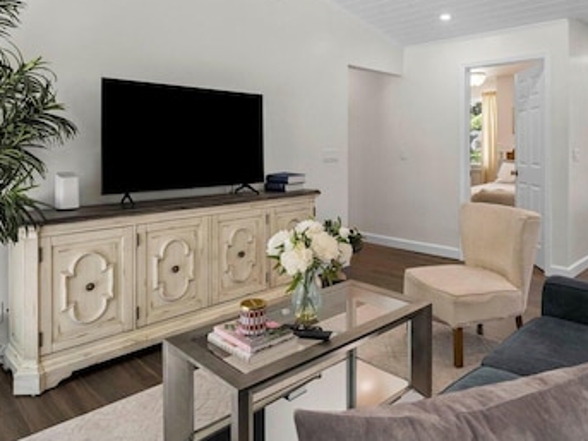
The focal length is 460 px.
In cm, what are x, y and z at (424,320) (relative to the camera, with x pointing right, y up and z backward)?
(63, -46, -222)

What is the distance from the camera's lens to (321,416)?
2.17ft

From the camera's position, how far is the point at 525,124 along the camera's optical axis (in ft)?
15.6

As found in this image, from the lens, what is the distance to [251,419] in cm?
159

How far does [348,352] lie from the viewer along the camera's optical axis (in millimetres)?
1933

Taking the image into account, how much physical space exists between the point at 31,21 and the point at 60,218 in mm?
1252

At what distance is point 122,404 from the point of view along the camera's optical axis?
98.4 inches

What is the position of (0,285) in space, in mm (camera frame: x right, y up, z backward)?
(-1681, -350, -2904)

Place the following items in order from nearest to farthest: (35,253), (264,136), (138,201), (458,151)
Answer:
(35,253), (138,201), (264,136), (458,151)

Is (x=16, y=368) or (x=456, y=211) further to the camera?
(x=456, y=211)

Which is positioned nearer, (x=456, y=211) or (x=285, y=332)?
(x=285, y=332)

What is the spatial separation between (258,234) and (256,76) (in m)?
1.38

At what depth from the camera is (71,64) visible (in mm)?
2961

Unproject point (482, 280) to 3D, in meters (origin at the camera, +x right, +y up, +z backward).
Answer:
(1.15, -0.35, -2.74)

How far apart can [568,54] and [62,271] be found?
4423 millimetres

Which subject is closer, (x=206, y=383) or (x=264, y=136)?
(x=206, y=383)

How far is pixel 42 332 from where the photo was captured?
2632mm

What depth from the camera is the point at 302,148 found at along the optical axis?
4.28 meters

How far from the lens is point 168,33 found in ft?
11.0

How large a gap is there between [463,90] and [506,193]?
59.6 inches

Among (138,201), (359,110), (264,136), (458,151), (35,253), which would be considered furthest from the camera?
(359,110)

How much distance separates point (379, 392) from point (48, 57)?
2.70m

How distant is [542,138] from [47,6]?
430 centimetres
